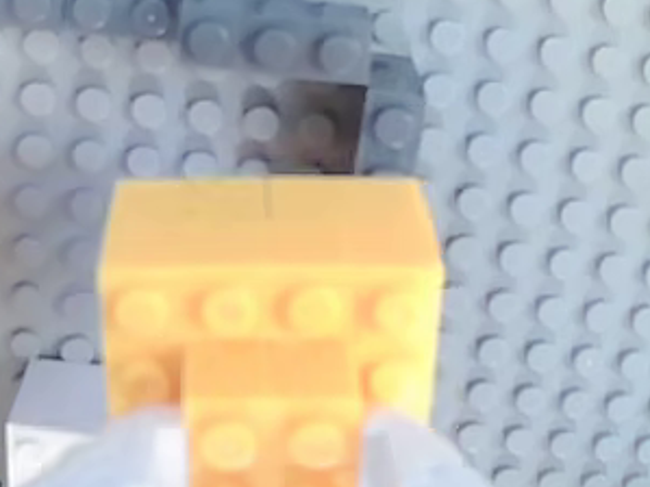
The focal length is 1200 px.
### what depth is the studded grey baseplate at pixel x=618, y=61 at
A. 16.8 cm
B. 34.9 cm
A.

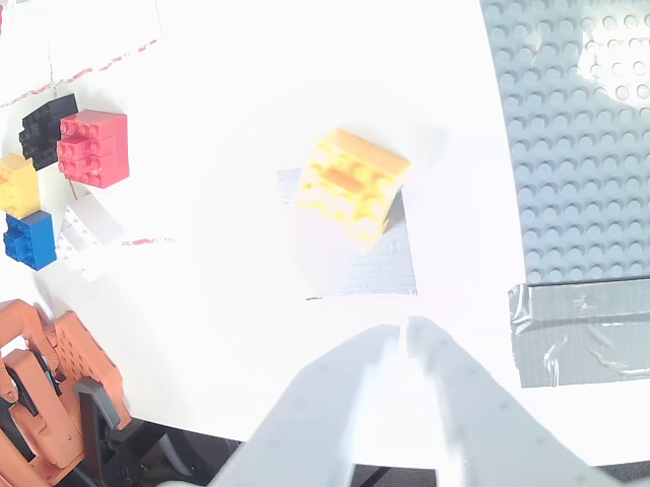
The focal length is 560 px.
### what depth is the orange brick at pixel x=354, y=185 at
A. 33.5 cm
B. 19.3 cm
B.

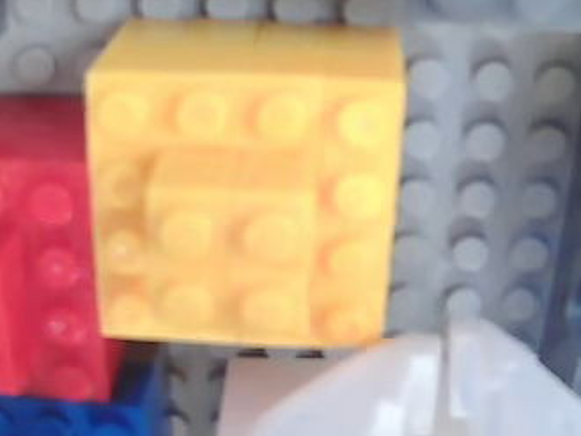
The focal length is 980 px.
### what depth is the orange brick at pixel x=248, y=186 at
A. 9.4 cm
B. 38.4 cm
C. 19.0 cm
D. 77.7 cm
A.

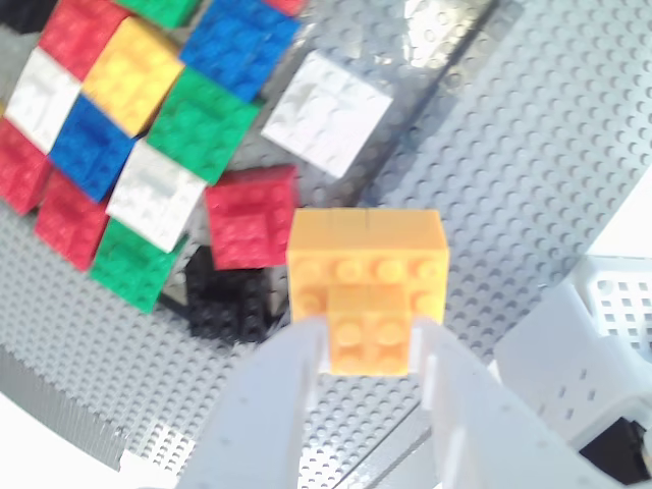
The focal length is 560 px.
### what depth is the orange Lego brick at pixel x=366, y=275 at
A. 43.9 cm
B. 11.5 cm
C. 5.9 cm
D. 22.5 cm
B.

